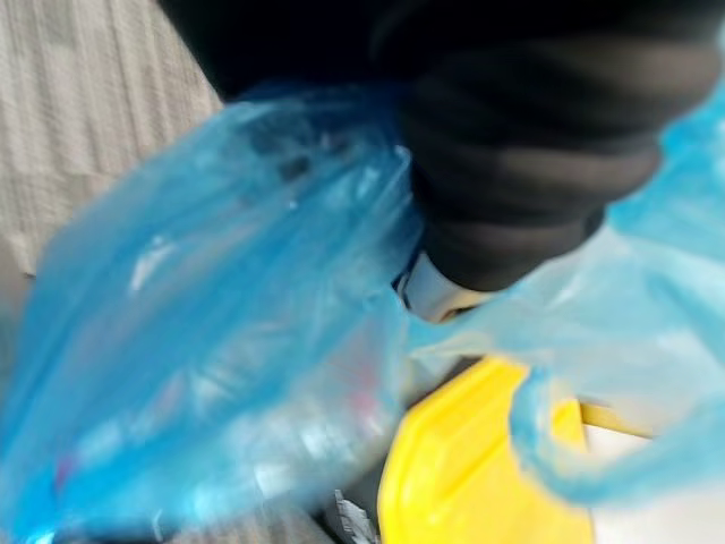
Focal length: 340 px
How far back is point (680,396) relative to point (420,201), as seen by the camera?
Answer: 3.1 cm
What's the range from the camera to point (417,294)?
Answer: 10.1 cm
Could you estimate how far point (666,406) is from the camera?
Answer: 10.0 cm
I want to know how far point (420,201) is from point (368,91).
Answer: 3.4 cm
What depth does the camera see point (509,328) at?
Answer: 11.4 cm
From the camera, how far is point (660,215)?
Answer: 9.6 cm
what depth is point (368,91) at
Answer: 8.1 cm
